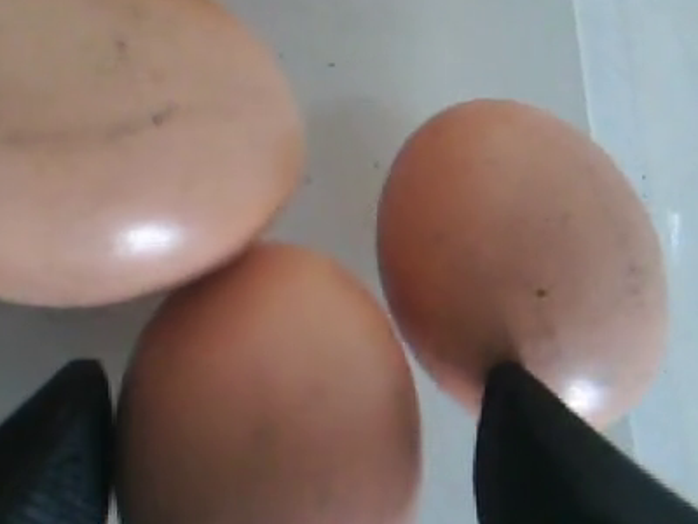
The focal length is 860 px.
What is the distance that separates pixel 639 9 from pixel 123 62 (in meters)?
0.135

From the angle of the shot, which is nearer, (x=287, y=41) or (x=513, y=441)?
(x=513, y=441)

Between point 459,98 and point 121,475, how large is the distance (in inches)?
3.71

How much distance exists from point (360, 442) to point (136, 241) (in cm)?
4.0

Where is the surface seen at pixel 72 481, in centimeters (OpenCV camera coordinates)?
(-3.2, 2.5, 10.1)

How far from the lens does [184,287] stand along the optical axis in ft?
0.383

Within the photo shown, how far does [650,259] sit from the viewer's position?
132 millimetres

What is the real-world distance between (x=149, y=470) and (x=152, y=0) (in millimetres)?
57

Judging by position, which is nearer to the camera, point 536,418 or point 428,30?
point 536,418

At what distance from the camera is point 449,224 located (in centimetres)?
12.3

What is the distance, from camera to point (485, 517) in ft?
0.392

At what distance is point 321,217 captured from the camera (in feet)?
0.501

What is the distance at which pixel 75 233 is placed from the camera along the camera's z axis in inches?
3.54

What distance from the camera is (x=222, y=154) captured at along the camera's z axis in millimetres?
97

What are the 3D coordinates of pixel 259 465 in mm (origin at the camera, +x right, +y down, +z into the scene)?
(-11, 24, 105)

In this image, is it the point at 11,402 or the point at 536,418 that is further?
the point at 11,402

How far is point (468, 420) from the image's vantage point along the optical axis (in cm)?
17.8

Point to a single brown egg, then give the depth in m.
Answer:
(267,442), 0.106 m
